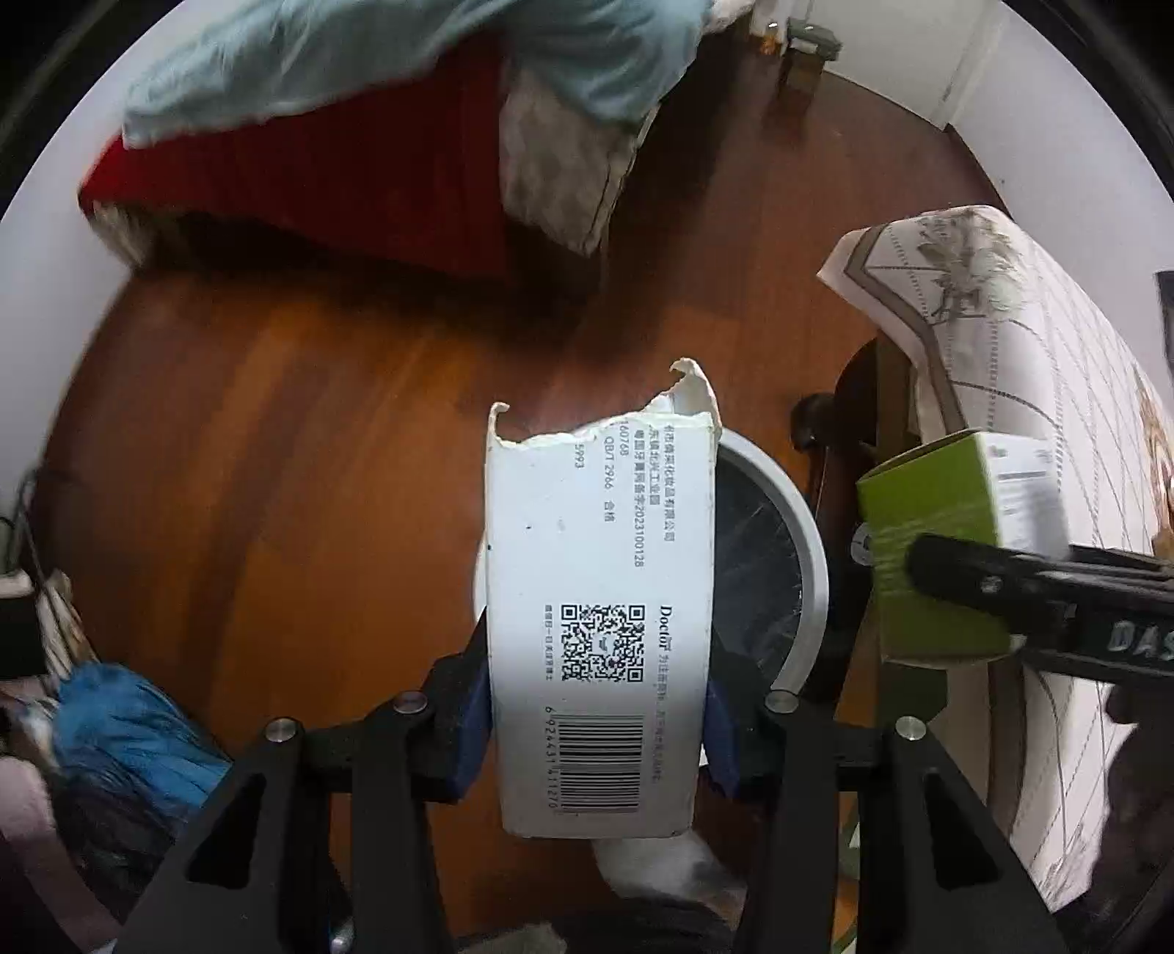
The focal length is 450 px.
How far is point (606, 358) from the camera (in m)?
0.645
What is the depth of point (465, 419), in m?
0.616
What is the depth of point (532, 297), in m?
0.675
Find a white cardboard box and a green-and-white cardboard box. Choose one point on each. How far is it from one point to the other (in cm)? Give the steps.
White cardboard box: at (601, 514), depth: about 9.4 cm
Green-and-white cardboard box: at (972, 485), depth: about 10.5 cm
Difference across the image: about 11.9 cm
Depth difference = 10.5 - 9.4 = 1.1 cm
Straight-line distance = sqrt(difference across the image^2 + depth difference^2) = sqrt(11.9^2 + 1.1^2) = 12.0 cm
